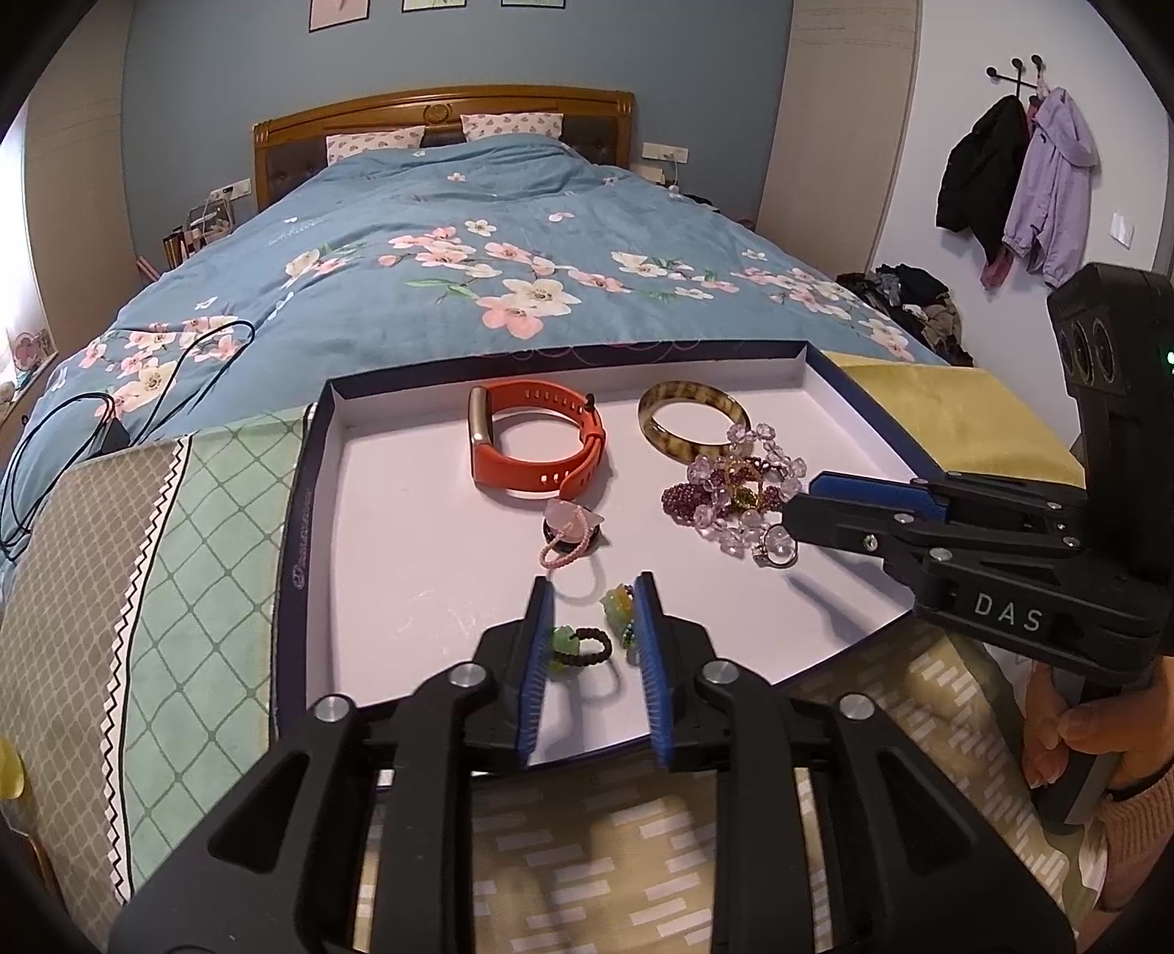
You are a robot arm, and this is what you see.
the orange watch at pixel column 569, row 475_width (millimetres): 57
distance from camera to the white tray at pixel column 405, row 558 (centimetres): 16.3
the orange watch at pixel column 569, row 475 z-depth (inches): 7.0
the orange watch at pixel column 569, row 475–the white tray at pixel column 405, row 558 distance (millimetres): 73
